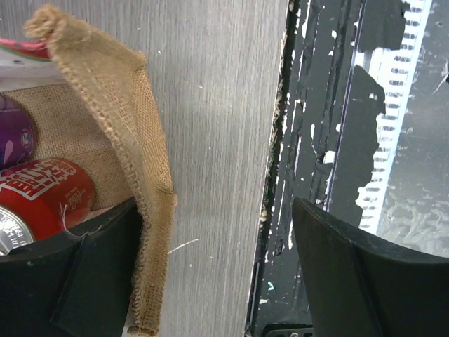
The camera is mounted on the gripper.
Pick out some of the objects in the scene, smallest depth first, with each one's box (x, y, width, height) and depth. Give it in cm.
red soda can: [0, 158, 95, 97]; 15.5 cm
purple can: [0, 95, 36, 75]; 19.3 cm

